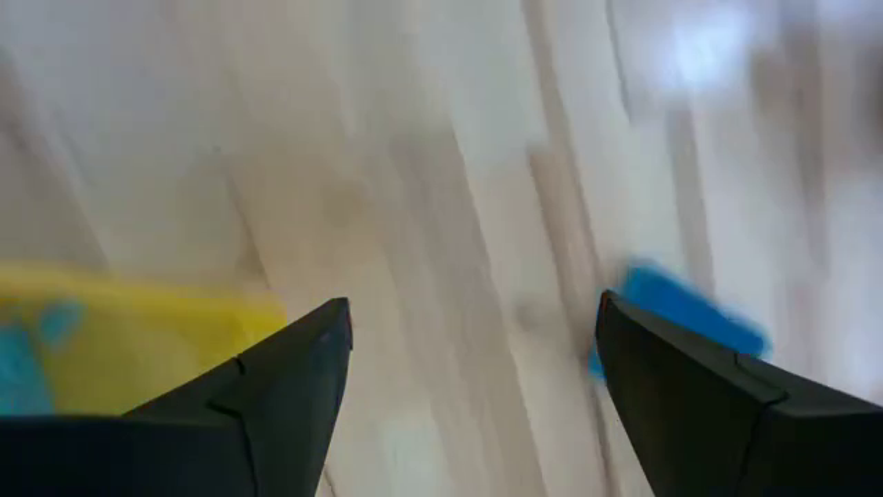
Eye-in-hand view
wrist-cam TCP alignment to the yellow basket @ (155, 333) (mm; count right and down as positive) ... -113, 30
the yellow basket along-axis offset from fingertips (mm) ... 43
